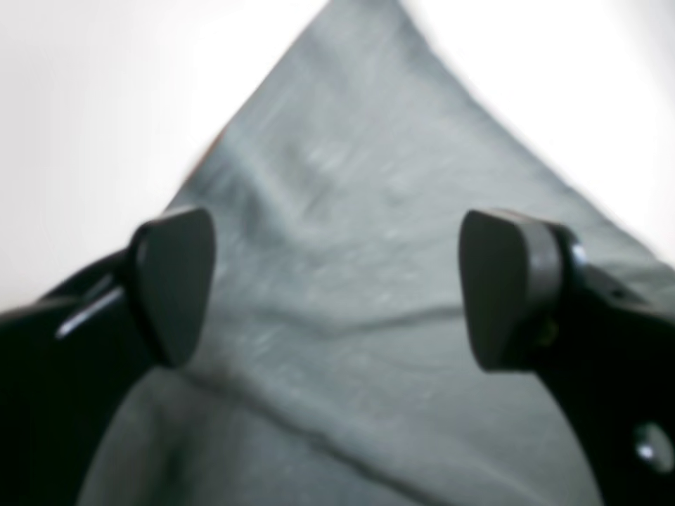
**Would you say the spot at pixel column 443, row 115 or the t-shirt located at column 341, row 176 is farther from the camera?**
the spot at pixel column 443, row 115

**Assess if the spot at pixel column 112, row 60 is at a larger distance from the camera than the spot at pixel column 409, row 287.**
no

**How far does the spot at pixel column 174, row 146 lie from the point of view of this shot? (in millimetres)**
195 millimetres

